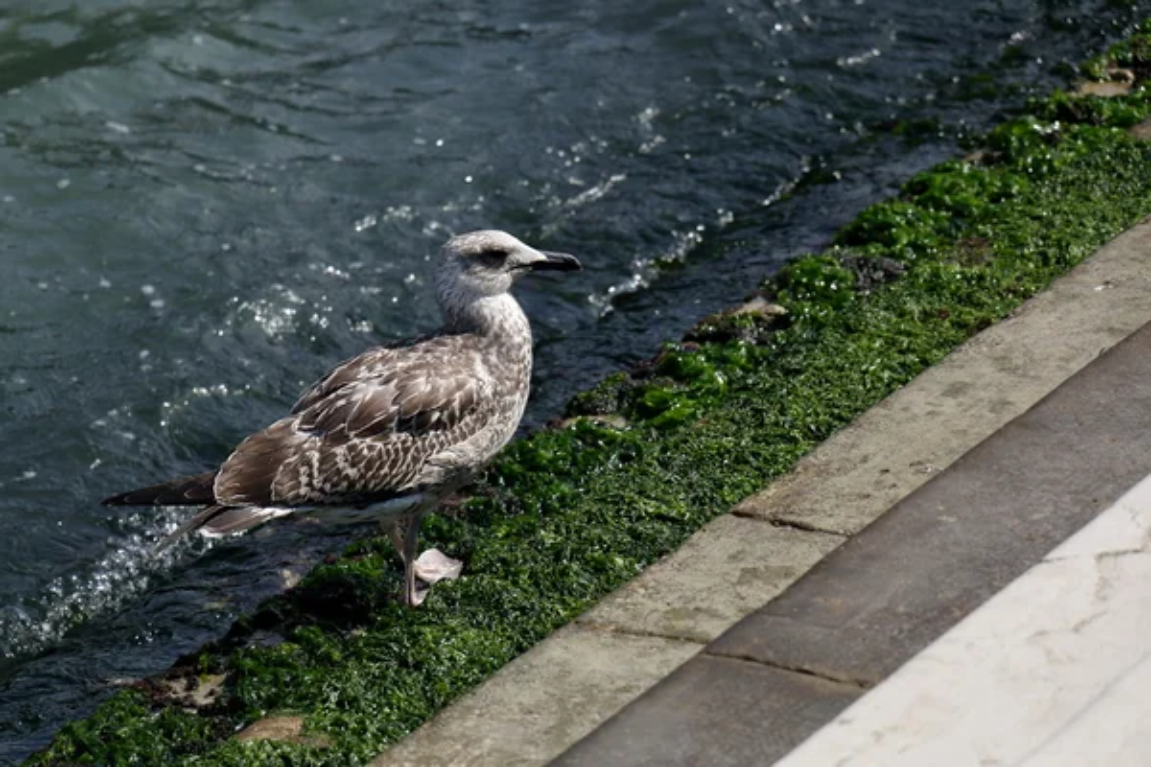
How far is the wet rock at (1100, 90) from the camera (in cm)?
1084.4
